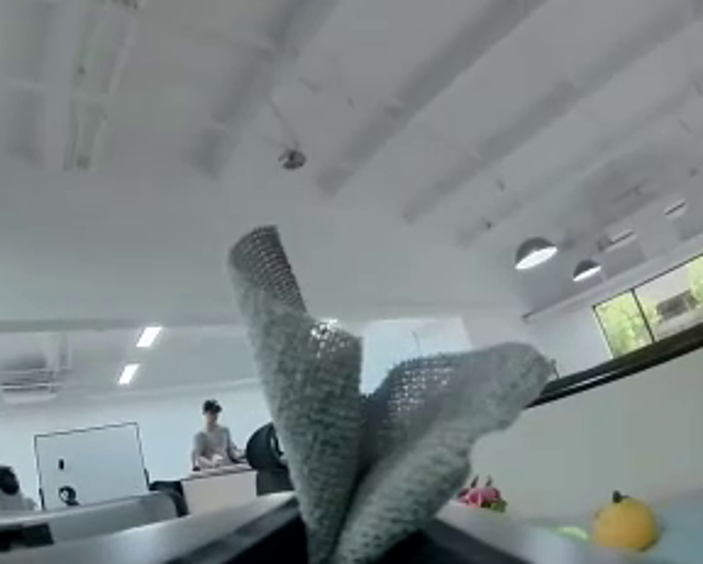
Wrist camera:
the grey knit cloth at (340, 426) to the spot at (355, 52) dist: 3.15 m
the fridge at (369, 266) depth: fridge not found
